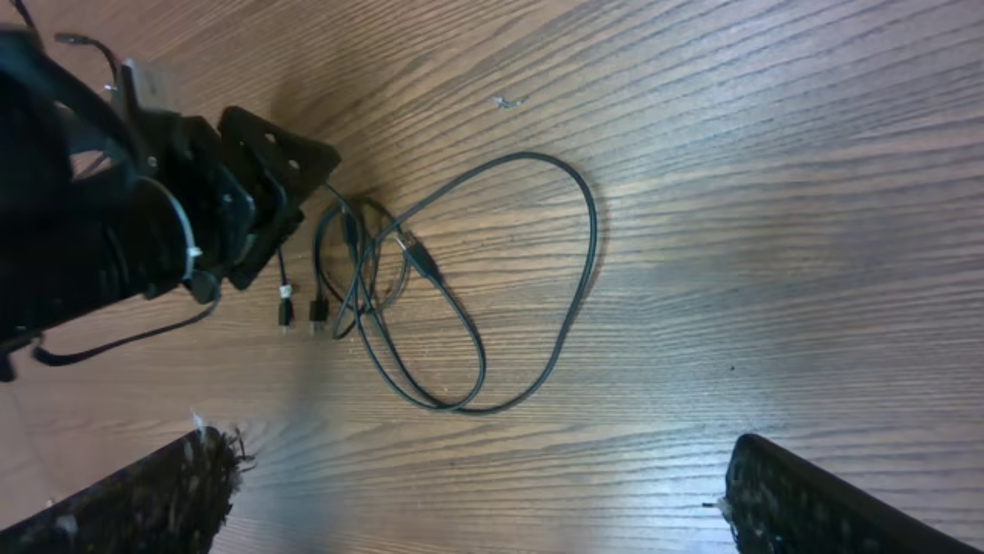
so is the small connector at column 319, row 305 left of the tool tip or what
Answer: Yes
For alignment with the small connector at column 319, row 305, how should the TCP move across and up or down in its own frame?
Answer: 0.152 metres to the left, 0.138 metres down
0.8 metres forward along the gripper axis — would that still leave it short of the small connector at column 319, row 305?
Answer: No
